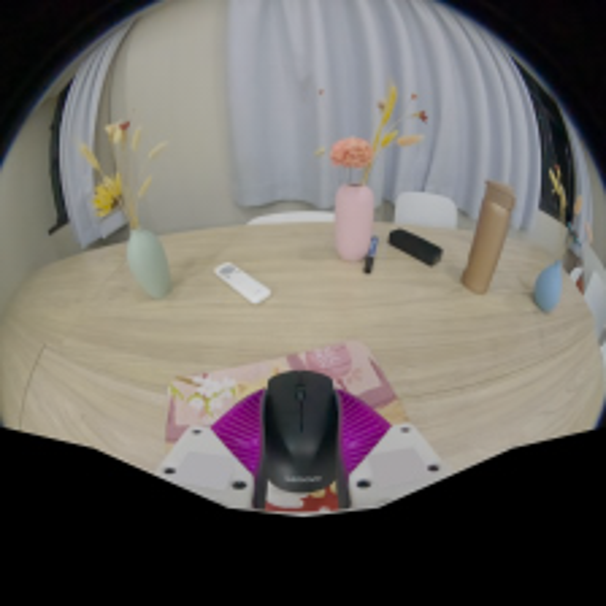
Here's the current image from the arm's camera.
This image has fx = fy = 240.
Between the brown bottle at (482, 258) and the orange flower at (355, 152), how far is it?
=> about 28.2 centimetres
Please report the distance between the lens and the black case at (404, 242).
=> about 46.6 centimetres
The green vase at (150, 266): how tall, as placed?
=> about 13.0 centimetres
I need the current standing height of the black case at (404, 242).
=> about 3.3 centimetres
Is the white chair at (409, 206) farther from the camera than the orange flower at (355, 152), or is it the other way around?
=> the white chair
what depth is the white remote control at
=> about 40.9 centimetres
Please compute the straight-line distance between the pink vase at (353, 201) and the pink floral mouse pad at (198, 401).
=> about 37.0 centimetres
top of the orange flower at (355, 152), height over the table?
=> about 23.1 centimetres
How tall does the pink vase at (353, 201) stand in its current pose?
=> about 14.2 centimetres
